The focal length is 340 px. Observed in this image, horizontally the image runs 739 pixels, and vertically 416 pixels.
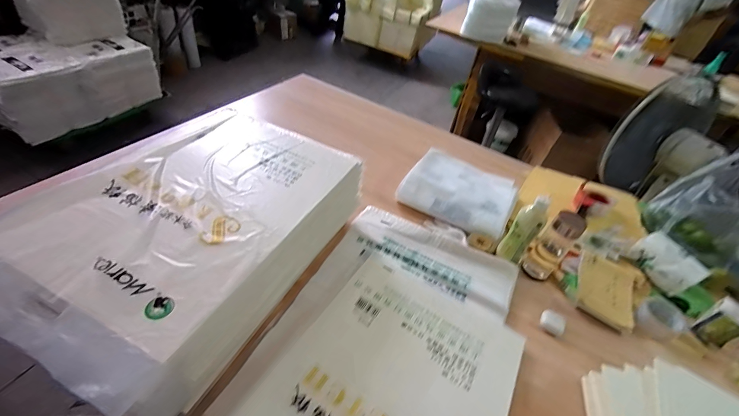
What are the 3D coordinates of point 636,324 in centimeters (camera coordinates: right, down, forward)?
(61.3, 26.6, 78.5)

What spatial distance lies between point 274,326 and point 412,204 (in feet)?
1.617

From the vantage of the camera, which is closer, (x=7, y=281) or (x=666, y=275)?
(x=7, y=281)

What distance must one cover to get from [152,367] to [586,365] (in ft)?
2.503

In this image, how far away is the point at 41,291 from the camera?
0.467 meters

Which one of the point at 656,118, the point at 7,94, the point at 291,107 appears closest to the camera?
the point at 656,118

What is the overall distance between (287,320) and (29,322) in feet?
1.200

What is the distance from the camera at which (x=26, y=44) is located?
196.0 centimetres

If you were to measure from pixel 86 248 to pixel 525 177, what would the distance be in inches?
47.14

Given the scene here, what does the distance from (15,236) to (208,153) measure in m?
0.324

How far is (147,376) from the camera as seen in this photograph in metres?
0.407

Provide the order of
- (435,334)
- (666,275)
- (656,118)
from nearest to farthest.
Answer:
1. (435,334)
2. (666,275)
3. (656,118)

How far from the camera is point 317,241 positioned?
0.739 m

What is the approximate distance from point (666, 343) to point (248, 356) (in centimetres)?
89.5

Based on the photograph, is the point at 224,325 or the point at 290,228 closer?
the point at 224,325

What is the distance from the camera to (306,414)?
0.533 meters

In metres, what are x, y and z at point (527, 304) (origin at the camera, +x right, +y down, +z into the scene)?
(0.363, 0.221, 0.783)

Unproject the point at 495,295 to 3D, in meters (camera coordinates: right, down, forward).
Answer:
(0.286, 0.198, 0.775)

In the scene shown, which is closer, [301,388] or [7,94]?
[301,388]

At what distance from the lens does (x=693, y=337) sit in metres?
0.790

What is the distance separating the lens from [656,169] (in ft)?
3.801

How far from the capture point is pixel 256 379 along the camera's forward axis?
0.548 meters

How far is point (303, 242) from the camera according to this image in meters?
0.665
